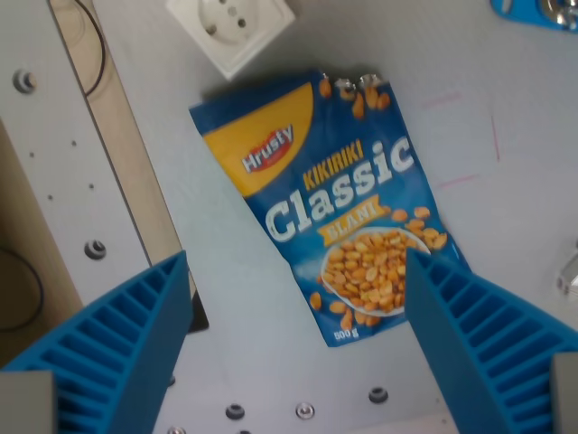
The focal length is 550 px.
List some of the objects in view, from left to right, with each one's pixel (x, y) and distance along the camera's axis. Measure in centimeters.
1. black plastic part: [25, 87]; 42.1 cm
2. black cable: [34, 316]; 154.8 cm
3. black plastic part: [94, 250]; 46.8 cm
4. white power socket: [230, 33]; 37.0 cm
5. black plastic part: [235, 411]; 52.3 cm
6. blue peanut bag: [332, 173]; 40.4 cm
7. black plastic part: [378, 395]; 51.4 cm

